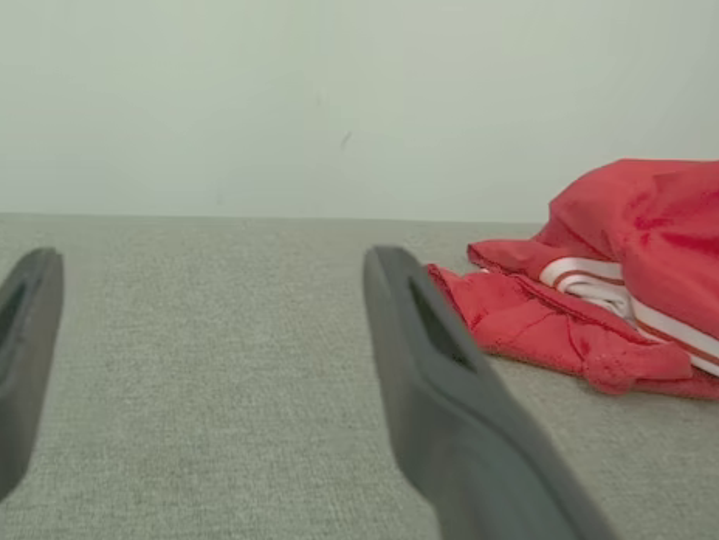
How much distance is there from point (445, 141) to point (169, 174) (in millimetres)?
280

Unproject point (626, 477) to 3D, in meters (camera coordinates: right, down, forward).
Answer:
(0.101, 0.079, 0.327)

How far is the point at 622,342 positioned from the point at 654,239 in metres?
0.059

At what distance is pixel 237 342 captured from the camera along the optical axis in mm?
358

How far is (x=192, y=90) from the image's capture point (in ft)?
2.252

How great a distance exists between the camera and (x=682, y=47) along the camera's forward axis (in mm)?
817

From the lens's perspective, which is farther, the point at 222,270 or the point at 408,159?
the point at 408,159

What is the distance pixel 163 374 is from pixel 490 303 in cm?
17.4

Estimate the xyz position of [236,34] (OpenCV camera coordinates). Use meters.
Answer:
(-0.111, -0.216, 0.676)

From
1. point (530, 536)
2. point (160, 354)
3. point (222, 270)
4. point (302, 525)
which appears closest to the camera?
point (530, 536)

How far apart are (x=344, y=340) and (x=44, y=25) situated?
0.441 metres

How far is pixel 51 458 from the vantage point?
27.1 cm

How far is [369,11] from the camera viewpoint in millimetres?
704

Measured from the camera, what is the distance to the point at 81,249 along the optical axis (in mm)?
431

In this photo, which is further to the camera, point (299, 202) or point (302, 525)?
point (299, 202)

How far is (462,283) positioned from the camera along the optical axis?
1.381 ft

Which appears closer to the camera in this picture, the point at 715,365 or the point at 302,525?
the point at 302,525

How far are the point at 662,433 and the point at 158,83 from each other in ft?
1.652

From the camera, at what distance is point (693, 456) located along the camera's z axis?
0.347 m

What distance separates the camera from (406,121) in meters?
0.766

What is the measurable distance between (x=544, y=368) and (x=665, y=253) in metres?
0.081

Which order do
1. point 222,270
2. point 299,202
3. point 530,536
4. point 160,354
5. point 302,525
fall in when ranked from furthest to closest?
point 299,202, point 222,270, point 160,354, point 302,525, point 530,536

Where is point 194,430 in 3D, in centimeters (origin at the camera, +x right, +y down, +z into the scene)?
(-6.5, 6.3, 29.9)
